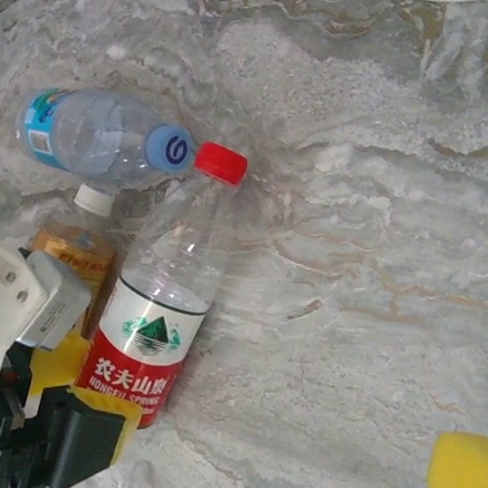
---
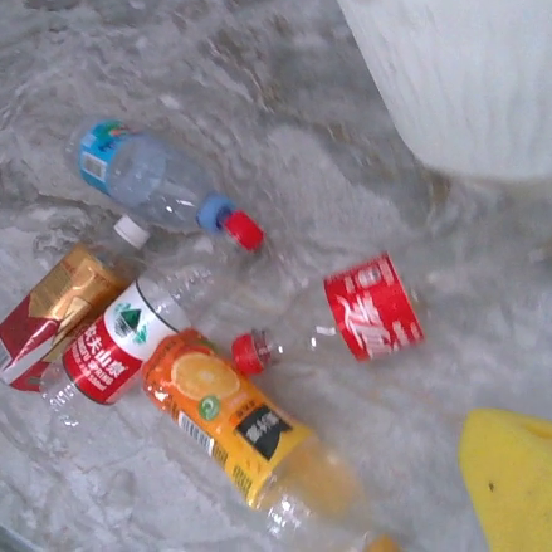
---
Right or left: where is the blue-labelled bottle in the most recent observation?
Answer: left
